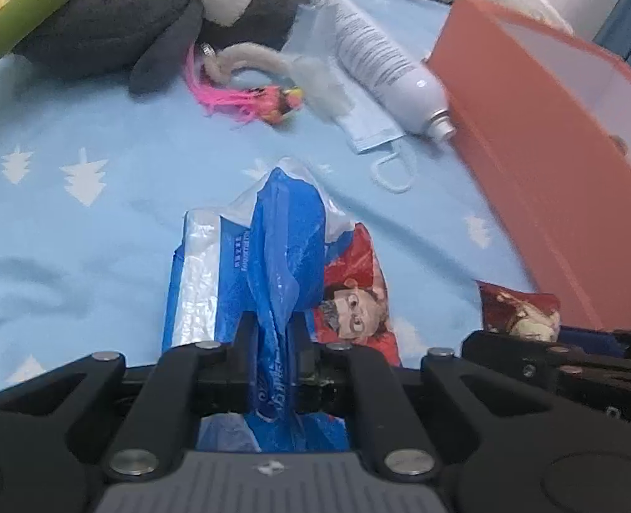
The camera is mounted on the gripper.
The spot at pixel (411, 251) or the spot at pixel (371, 403), farther from camera?
Answer: spot at pixel (411, 251)
Say the depth of the spot at pixel (119, 98). Report lengths in cm. Digits only.
Answer: 31.1
Depth comparison between the spot at pixel (203, 75) and the spot at pixel (455, 138): which is farther?
Answer: spot at pixel (455, 138)
How far does the camera sit from the spot at pixel (401, 422)? Report lengths in cm. Digits only.
Answer: 7.5
Distance of the spot at pixel (128, 264) from the lens? Report lengths in cm. Digits only.
Answer: 23.7
